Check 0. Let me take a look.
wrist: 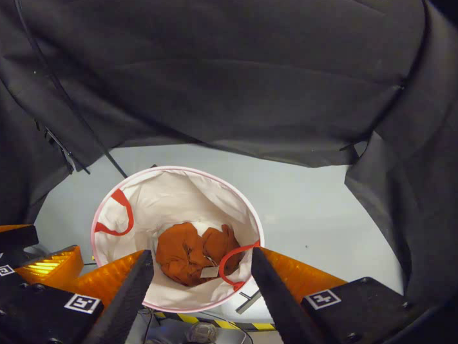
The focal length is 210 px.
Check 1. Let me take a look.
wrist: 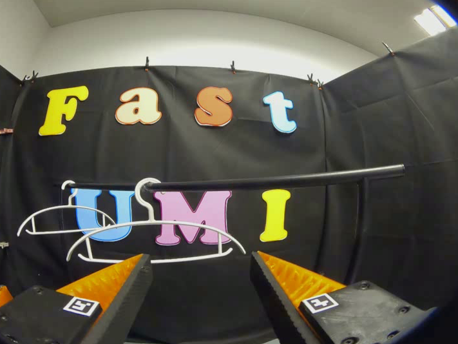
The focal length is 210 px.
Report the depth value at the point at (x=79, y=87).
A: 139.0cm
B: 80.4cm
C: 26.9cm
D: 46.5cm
B: 80.4cm

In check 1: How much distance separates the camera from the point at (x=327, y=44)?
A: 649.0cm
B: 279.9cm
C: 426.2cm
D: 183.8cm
D: 183.8cm

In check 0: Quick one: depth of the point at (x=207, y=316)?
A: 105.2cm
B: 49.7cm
B: 49.7cm

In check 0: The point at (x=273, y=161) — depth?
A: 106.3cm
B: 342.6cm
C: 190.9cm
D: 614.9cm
A: 106.3cm

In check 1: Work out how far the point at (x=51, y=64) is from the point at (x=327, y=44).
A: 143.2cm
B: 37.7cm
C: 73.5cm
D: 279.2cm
D: 279.2cm

